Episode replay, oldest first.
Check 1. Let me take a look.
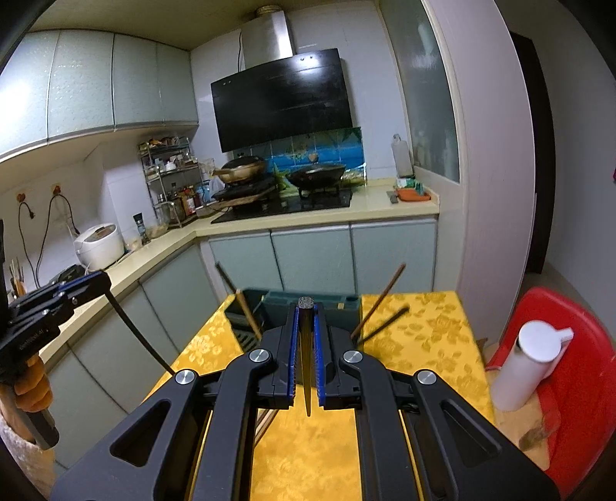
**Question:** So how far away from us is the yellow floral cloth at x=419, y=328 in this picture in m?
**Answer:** 0.452

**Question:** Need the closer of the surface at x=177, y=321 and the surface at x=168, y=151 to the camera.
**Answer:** surface at x=177, y=321

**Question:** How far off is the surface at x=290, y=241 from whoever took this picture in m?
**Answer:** 1.084

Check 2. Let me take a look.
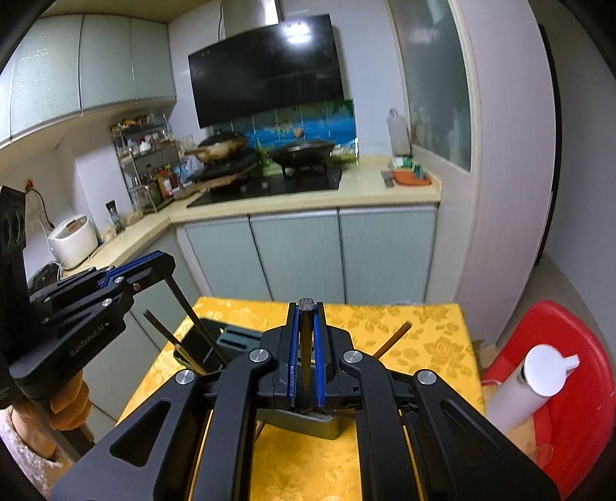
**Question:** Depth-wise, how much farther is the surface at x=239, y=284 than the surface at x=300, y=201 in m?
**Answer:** 0.294

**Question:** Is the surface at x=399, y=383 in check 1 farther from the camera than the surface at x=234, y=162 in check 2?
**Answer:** No.

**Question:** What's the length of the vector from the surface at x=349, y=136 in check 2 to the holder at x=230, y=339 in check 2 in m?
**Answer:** 1.249

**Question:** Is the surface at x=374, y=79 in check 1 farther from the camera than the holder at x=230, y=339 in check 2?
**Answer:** Yes.

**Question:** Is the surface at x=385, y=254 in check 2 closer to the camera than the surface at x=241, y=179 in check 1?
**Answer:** Yes.

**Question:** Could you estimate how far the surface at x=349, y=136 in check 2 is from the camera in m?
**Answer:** 1.204

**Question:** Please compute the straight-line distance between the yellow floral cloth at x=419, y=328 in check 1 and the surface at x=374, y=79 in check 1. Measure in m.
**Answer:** 1.405

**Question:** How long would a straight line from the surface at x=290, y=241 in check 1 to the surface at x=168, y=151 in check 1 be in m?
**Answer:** 1.076

